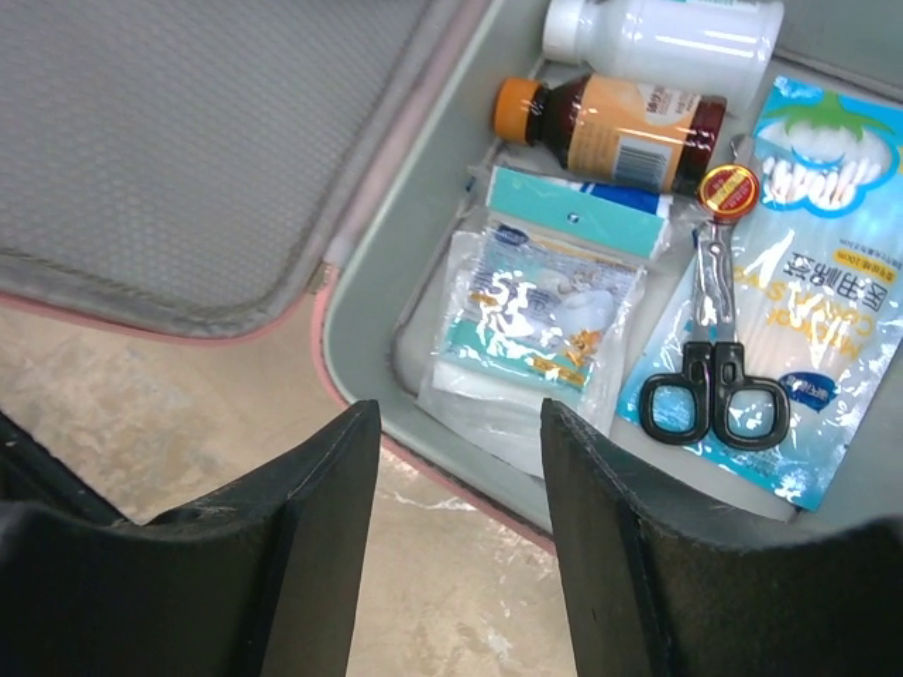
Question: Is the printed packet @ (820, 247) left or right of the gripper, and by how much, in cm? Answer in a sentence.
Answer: Lining my fingers up with the printed packet @ (820, 247) takes a sideways move of 15.8 cm right.

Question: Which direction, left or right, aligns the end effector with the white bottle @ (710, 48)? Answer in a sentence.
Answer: In this image, the white bottle @ (710, 48) sits on the gripper's right.

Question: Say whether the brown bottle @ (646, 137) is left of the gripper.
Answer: nope

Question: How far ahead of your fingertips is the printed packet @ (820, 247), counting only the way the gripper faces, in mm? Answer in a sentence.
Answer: The approach-axis offset between the TCP and the printed packet @ (820, 247) is 106 mm.

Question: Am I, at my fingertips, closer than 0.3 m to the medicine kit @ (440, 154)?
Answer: yep

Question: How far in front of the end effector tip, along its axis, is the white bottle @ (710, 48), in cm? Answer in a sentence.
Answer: For the fingertips to be even with the white bottle @ (710, 48), the arm must advance 16.8 cm.

